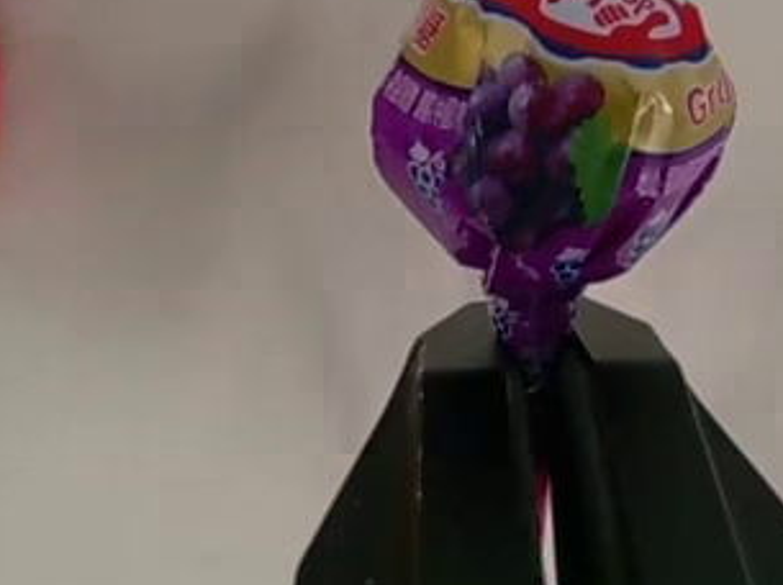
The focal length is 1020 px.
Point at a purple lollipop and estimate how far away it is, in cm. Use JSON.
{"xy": [555, 134], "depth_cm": 8.3}
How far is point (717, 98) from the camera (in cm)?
8.7
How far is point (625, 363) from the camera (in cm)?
8.2
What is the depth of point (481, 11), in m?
0.087
